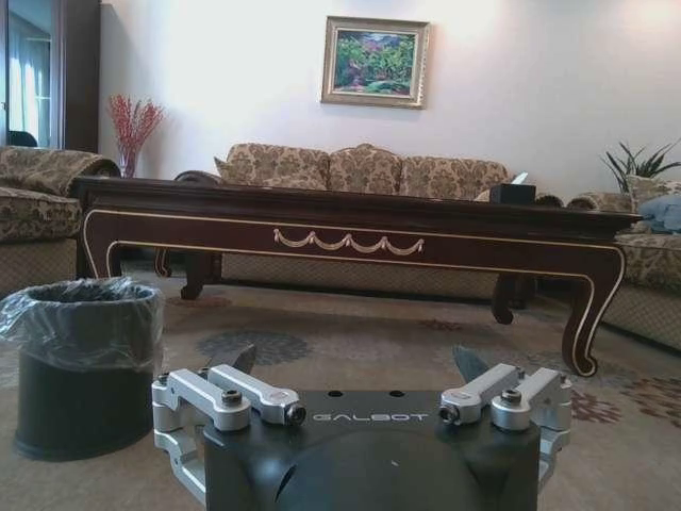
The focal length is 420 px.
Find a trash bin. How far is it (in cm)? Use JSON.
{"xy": [86, 335], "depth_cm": 66.9}
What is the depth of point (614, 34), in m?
3.127
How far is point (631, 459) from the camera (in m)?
0.804
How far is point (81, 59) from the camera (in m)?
3.072
